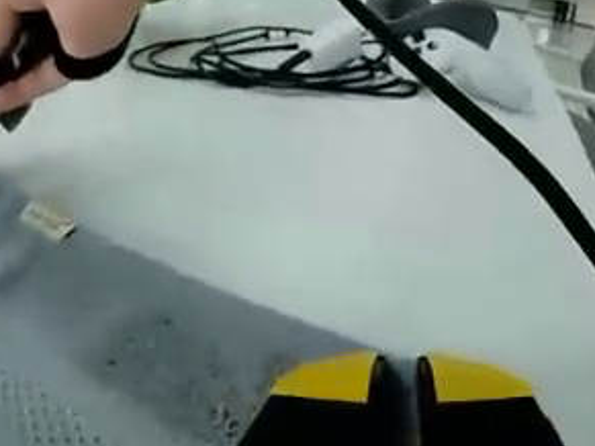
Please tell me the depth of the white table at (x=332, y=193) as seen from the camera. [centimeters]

22.0cm.

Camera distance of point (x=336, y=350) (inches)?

5.4in.

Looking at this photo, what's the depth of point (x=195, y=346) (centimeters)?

13.7cm.

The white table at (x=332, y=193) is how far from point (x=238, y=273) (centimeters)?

7.4cm.

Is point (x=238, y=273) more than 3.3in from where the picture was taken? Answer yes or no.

Yes.

